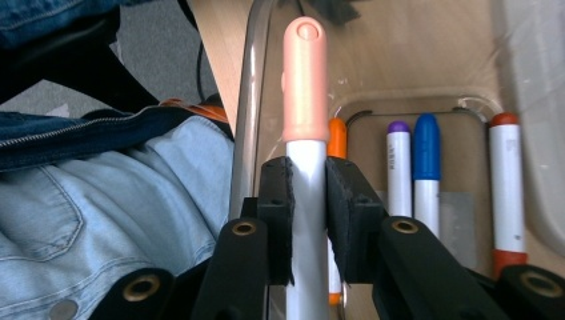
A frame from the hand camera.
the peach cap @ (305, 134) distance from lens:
9.5 centimetres
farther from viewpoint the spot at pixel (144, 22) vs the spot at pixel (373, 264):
the spot at pixel (144, 22)
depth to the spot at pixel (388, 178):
20.3 centimetres
